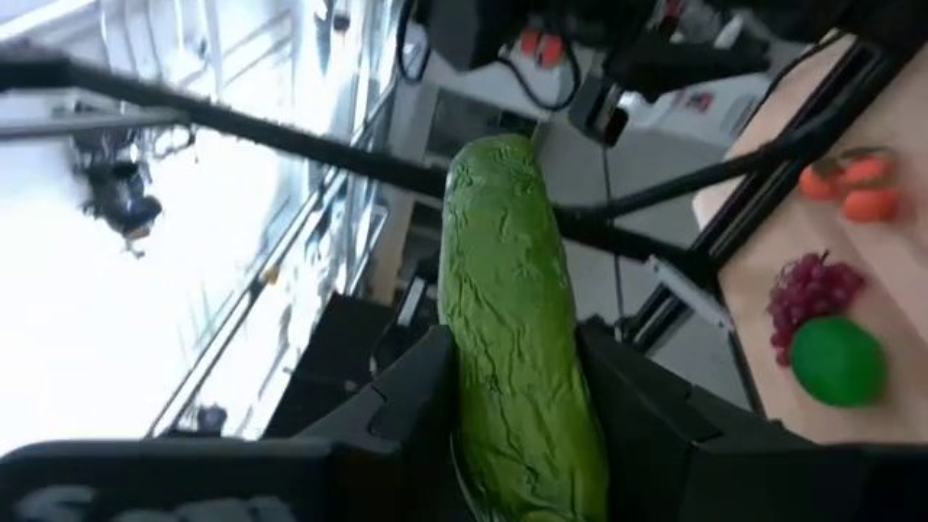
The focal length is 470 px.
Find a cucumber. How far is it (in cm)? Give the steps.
Pixel: (521, 326)
Edges: (455, 345), (575, 323)
Span in pixels = sqrt((575 - 455)**2 + (345 - 323)**2) = 122 px
Actual span ~ 2.5 cm
Distance = focal length * actual span / span in pixels = 470 * 2.5 / 122 = 9.6 cm
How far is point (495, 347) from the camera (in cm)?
9.3
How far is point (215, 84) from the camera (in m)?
3.220
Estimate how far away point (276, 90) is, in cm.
386.1
